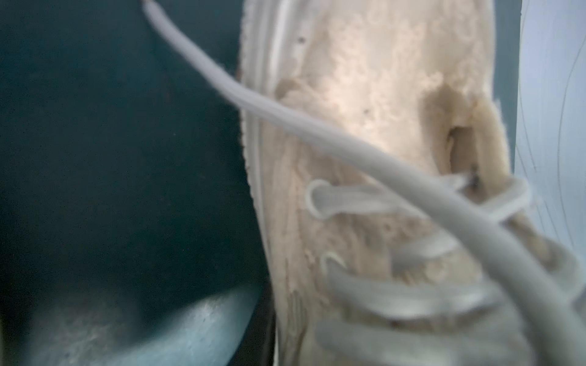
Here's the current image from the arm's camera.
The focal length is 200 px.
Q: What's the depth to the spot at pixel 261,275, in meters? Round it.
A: approx. 0.12 m
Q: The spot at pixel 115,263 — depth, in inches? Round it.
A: approx. 3 in
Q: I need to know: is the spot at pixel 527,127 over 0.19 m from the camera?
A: yes
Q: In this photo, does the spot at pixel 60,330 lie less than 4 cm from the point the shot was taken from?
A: no
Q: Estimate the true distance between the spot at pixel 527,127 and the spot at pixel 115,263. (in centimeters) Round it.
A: approx. 58 cm
